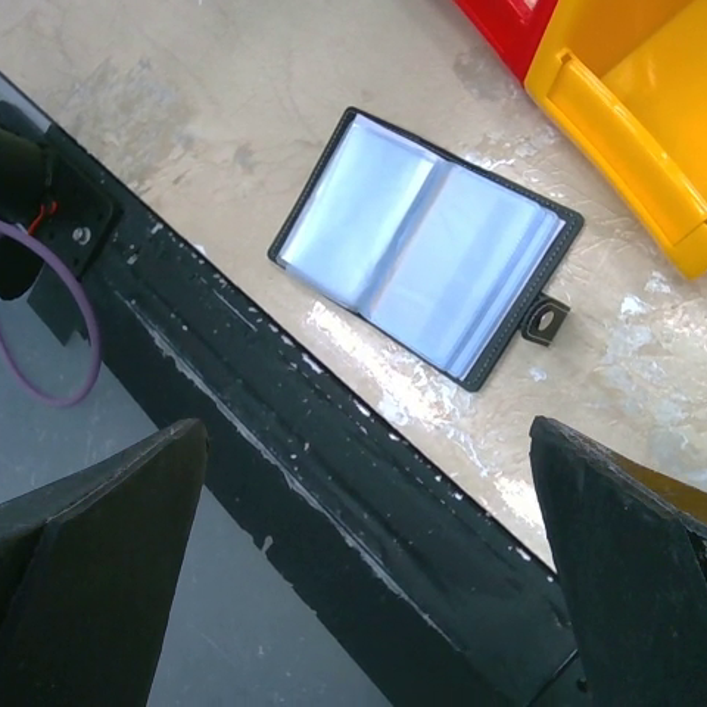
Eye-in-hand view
How wide is the card holder where the fingers would close on it in mm? -> about 99 mm
For the log: distance between the card holder located at x=435, y=249 and the yellow bin located at x=693, y=99 in mm? -> about 135 mm
